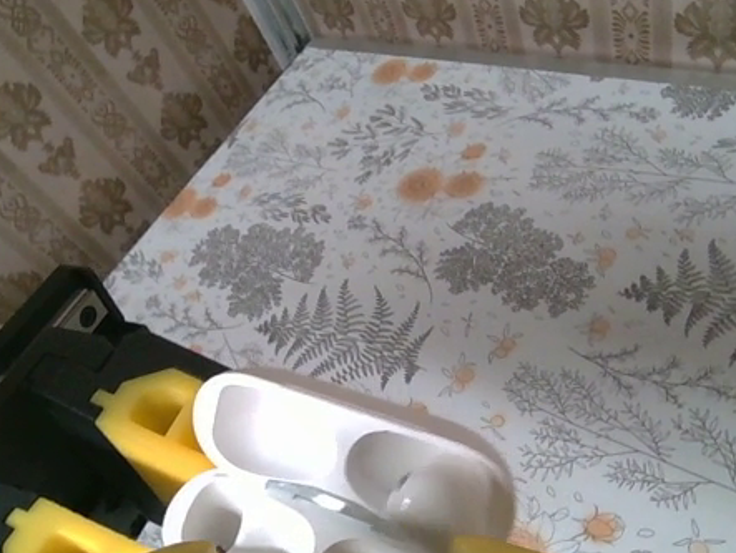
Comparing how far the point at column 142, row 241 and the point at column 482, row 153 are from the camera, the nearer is the point at column 482, row 153.
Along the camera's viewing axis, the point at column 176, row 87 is 76.9 centimetres out.
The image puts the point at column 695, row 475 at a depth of 36.7 centimetres.
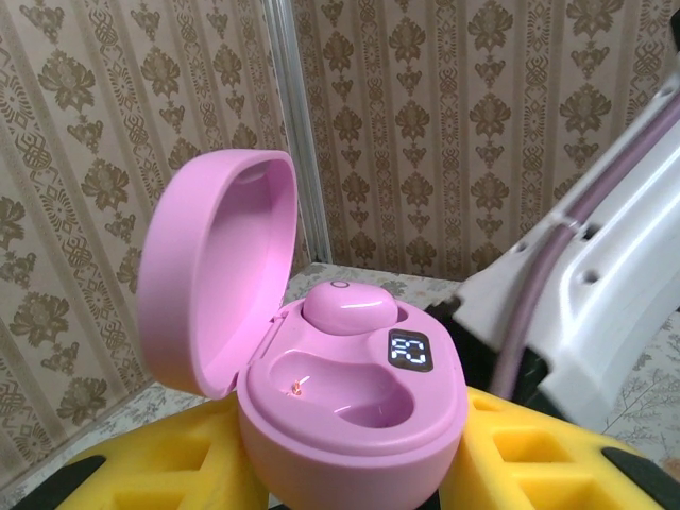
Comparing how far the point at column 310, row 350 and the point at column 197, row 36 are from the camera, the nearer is the point at column 310, row 350.
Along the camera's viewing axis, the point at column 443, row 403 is 6.4 centimetres out.
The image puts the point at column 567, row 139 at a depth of 65.2 centimetres.
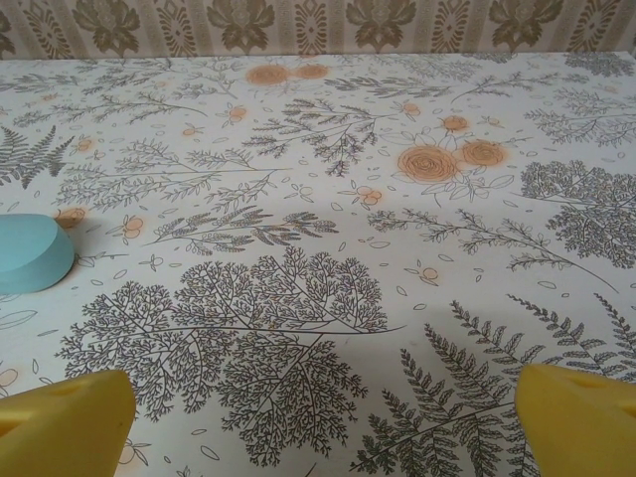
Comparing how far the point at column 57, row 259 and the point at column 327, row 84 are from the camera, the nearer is the point at column 57, row 259.
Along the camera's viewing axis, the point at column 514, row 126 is 29.0 centimetres out.
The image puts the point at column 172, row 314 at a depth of 19.2 centimetres.
